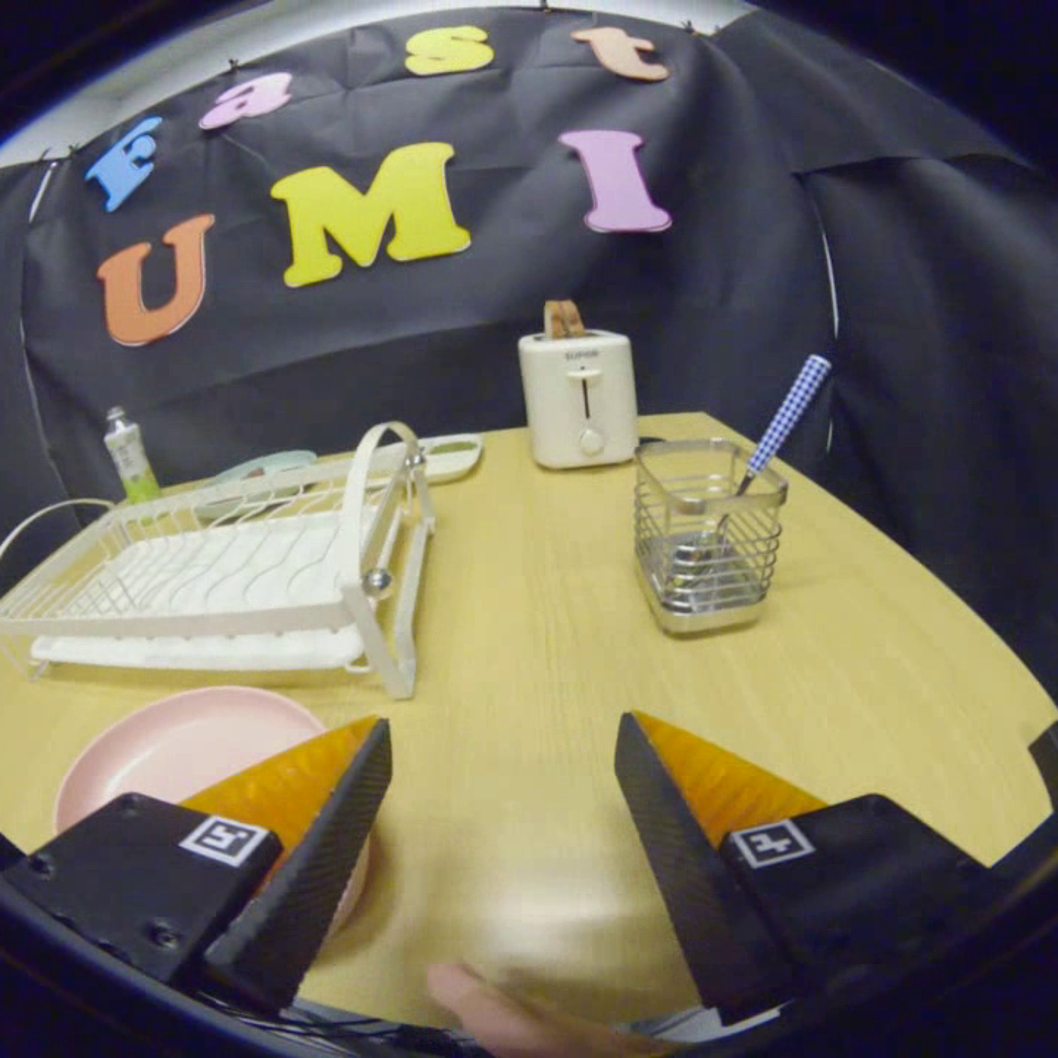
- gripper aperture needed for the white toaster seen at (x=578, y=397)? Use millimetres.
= 119
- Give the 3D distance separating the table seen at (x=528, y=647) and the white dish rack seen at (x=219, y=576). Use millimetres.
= 299
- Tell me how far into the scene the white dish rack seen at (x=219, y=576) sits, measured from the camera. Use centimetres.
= 37.8
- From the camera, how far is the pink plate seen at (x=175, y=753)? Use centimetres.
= 19.6
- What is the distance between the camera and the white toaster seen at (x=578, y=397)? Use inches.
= 18.8
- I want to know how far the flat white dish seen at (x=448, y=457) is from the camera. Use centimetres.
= 59.7
